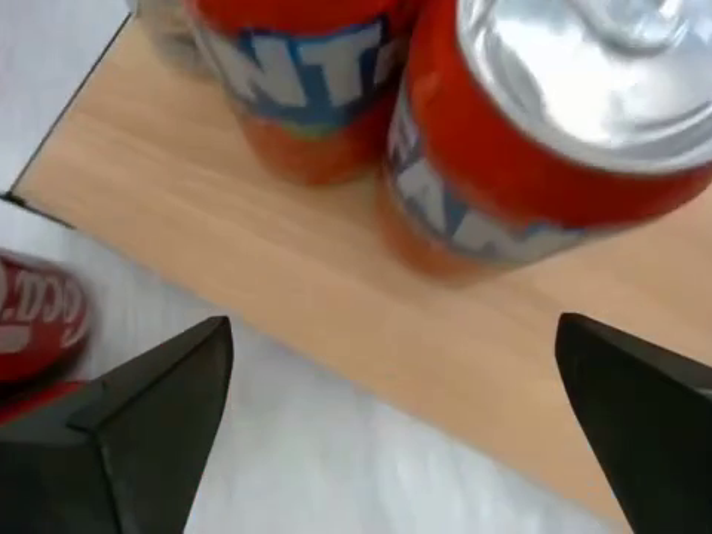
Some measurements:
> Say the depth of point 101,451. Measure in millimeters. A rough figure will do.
60
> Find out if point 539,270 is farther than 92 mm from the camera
yes
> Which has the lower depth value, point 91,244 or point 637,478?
point 637,478
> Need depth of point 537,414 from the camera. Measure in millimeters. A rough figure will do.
198
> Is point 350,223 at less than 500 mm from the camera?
yes
